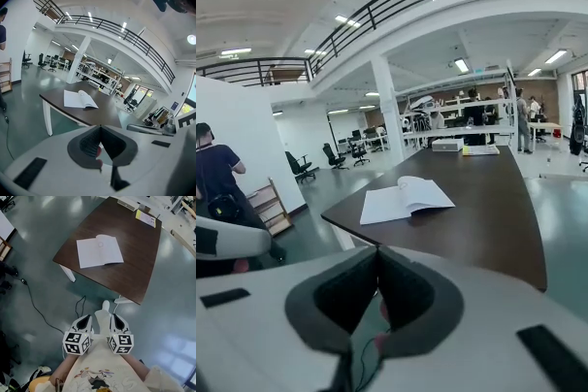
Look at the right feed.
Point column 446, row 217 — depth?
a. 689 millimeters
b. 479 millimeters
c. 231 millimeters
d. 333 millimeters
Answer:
b. 479 millimeters
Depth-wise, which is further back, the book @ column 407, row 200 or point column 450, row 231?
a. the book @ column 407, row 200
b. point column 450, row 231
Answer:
a. the book @ column 407, row 200
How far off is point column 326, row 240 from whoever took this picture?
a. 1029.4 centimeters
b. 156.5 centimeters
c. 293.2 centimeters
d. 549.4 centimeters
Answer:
b. 156.5 centimeters
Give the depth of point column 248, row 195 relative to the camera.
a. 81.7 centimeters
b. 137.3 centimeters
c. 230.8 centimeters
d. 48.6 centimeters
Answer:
b. 137.3 centimeters
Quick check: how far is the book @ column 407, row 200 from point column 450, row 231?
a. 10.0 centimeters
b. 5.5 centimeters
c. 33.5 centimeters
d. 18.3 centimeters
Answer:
d. 18.3 centimeters
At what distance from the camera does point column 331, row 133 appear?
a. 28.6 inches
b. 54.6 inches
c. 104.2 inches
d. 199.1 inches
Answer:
d. 199.1 inches
